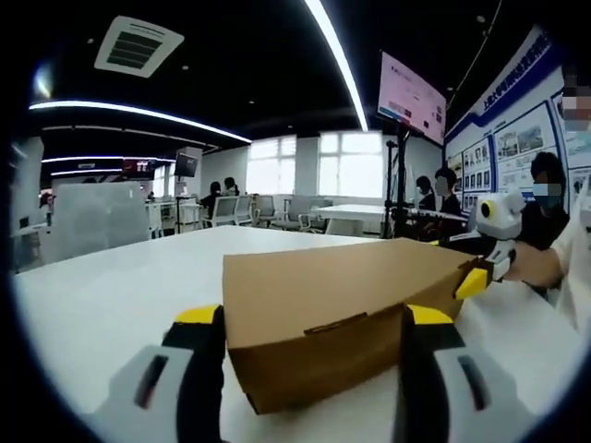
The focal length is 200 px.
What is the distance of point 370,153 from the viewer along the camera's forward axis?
182.39 inches

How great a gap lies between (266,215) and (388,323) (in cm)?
443.6

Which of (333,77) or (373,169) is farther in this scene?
(373,169)

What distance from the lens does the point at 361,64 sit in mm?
1969

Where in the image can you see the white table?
(102, 295)

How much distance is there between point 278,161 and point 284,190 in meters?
0.876

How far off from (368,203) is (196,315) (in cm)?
498.8

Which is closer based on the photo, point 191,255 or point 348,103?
point 191,255

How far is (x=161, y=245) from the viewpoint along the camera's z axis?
517 millimetres

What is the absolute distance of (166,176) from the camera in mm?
4623

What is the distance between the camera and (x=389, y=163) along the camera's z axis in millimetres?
1710

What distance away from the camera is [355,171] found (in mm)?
4835

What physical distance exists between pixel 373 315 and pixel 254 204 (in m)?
4.515

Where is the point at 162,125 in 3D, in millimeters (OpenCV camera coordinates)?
(-3492, -2341, 3191)

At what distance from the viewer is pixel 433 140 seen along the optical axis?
878 mm

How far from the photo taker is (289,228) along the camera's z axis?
3701 mm

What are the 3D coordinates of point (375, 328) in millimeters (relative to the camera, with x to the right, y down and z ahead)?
(43, 68, 109)

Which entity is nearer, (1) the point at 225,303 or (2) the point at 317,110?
(1) the point at 225,303
